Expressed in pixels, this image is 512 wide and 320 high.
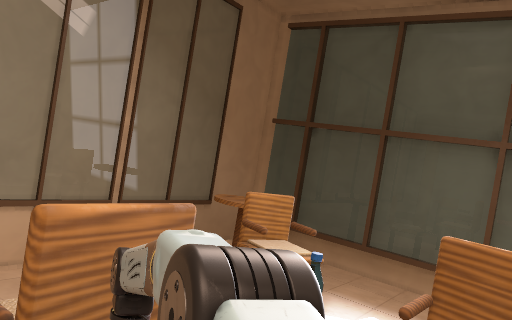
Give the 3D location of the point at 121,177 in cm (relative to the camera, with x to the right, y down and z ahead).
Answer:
(-134.2, 17.5, 418.4)

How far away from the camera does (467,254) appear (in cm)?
203.5

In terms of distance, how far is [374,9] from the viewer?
5.130 m

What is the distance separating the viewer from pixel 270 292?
0.309 meters

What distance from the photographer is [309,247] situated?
17.698 ft

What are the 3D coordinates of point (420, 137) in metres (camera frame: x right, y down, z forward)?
(1.780, -0.243, 4.536)

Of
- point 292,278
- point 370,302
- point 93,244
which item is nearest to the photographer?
point 292,278

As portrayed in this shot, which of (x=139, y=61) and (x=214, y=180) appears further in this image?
(x=214, y=180)

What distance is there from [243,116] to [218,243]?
518.2cm

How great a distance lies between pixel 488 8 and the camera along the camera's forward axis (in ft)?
14.403

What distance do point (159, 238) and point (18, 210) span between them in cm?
351.1

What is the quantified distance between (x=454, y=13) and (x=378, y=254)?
8.927ft

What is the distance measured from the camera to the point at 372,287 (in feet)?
14.909

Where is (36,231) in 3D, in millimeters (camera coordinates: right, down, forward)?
(-598, 195, 1143)

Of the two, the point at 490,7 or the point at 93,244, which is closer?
the point at 93,244

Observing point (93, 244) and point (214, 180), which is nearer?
point (93, 244)

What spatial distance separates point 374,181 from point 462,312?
2836mm

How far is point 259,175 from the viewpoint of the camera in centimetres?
594.6

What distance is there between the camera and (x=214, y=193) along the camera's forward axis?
534.6cm

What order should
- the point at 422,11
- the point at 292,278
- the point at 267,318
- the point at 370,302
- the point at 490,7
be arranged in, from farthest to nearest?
the point at 422,11 > the point at 490,7 > the point at 370,302 > the point at 292,278 > the point at 267,318

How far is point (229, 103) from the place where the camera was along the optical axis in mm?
5326

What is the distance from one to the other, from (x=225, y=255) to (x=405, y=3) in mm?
5156

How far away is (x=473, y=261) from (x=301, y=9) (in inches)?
171.05
